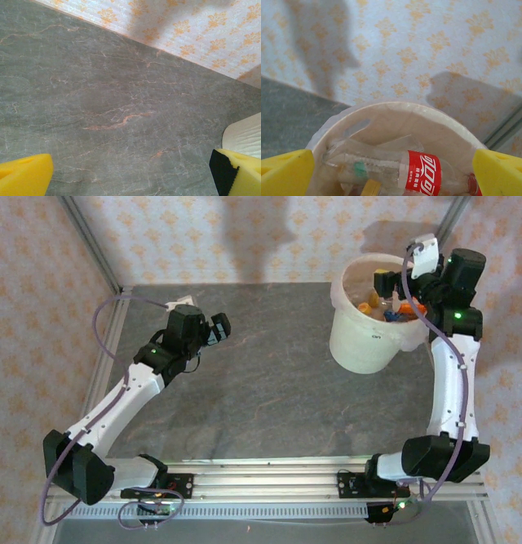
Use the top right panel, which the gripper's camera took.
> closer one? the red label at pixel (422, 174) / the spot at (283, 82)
The red label at pixel (422, 174)
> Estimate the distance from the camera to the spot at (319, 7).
Approx. 17.4 inches
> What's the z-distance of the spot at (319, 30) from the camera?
Approx. 19.2 inches
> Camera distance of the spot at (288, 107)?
Approx. 24.1 inches
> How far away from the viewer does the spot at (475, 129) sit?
Approx. 21.4 inches
